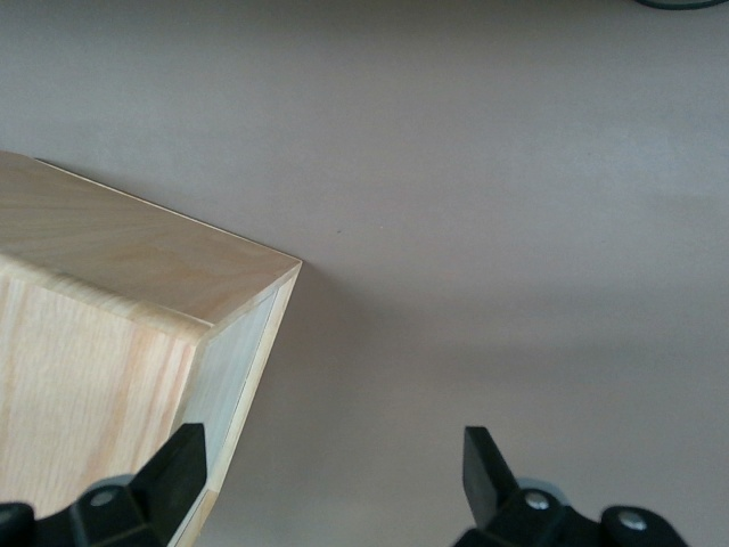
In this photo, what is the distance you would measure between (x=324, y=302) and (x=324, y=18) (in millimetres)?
303

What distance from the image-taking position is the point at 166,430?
0.879 feet

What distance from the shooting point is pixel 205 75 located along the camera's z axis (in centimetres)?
48.7

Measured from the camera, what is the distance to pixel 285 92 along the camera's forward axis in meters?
0.48

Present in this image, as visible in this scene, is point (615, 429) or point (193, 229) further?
point (615, 429)

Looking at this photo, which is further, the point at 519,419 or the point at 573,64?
the point at 519,419

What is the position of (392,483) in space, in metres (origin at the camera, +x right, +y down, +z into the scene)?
(0.026, 0.270, 0.574)

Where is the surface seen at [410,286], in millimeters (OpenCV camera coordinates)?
(45, 19, 519)

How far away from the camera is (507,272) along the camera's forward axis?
0.51 metres

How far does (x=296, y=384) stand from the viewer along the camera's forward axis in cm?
55.0

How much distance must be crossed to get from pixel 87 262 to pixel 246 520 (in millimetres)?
443

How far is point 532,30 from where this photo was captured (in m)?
0.47

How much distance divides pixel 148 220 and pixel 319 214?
0.17 meters

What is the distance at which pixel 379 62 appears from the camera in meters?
0.48

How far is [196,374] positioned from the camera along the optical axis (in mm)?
275

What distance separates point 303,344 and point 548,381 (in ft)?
0.96

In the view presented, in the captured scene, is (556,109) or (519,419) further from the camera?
(519,419)

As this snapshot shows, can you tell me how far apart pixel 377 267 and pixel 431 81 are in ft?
0.68

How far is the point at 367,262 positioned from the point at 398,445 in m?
0.23

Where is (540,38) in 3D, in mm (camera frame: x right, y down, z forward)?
(174, -239, 469)

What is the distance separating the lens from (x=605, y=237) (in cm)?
50.5
